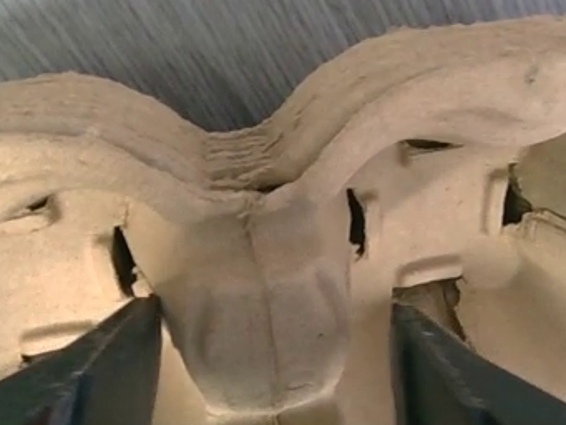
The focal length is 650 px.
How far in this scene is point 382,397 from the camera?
0.163m

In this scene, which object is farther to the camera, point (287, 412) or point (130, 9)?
point (130, 9)

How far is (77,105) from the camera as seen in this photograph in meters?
0.119

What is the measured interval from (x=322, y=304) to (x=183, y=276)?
0.028m

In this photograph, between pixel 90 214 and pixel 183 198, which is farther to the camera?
pixel 90 214

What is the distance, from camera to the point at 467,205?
0.597 ft

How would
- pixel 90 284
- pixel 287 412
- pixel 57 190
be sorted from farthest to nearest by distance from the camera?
pixel 90 284 > pixel 287 412 > pixel 57 190

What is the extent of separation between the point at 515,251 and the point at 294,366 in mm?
87

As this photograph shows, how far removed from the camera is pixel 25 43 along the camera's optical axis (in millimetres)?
169

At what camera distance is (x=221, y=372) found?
0.428 feet

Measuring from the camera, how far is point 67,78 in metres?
0.133

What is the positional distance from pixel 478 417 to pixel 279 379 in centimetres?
6.1

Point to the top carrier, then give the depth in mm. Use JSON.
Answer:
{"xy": [269, 276], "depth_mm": 122}

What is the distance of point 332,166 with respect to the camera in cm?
11.9

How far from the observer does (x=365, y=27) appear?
0.600ft

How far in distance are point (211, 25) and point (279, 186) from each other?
72mm

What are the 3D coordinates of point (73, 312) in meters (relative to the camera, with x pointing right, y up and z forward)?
(-0.055, -0.027, 0.171)

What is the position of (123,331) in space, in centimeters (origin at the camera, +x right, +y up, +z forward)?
(-2.9, -2.1, 11.6)
